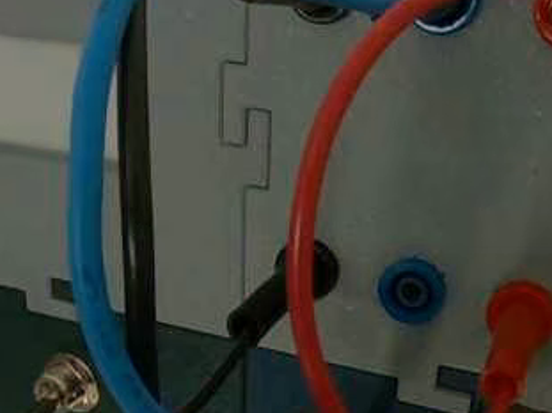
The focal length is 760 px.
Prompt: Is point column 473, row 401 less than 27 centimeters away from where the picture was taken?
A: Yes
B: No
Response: A: Yes

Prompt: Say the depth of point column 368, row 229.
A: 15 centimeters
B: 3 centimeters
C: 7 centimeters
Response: A: 15 centimeters

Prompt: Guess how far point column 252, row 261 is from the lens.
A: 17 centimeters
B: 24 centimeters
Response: A: 17 centimeters

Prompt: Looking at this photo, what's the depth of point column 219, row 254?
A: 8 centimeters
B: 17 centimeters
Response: B: 17 centimeters

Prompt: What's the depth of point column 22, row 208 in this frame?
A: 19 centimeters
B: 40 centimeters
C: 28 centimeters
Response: A: 19 centimeters

